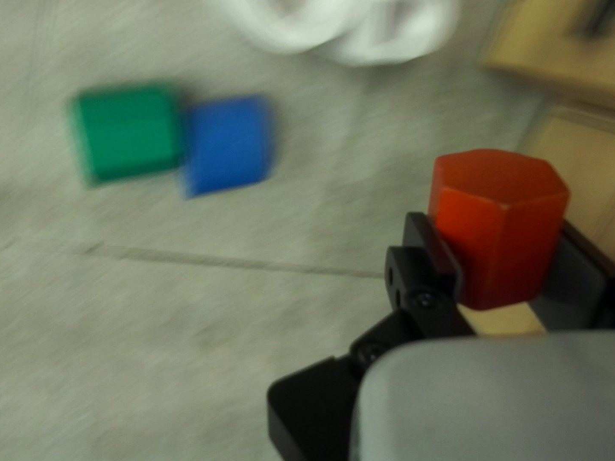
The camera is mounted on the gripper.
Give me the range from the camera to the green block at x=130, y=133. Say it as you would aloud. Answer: nineteen centimetres
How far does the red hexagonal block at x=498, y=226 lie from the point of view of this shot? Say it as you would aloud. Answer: thirteen centimetres
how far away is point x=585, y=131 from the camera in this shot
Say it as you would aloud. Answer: thirty-one centimetres
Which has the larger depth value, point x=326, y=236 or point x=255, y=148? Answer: point x=326, y=236
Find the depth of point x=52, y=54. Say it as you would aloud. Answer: nineteen centimetres
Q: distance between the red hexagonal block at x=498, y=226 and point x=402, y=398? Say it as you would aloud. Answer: eight centimetres
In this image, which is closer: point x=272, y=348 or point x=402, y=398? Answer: point x=402, y=398
